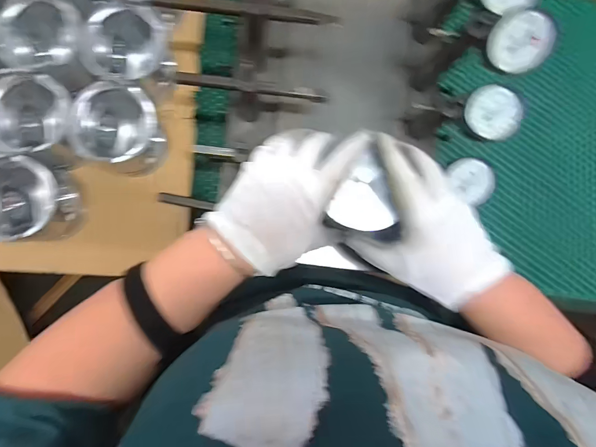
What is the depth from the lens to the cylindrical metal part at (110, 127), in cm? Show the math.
Edge pixels: (66, 135), (166, 135)
Physical size across the view ≈ 11.3 cm
Size in the image = 166 - 66 = 100 px
Focal length ≈ 340 px
Depth = focal length × physical size / size in the image = 340 × 11.3 / 100 = 38.4 cm
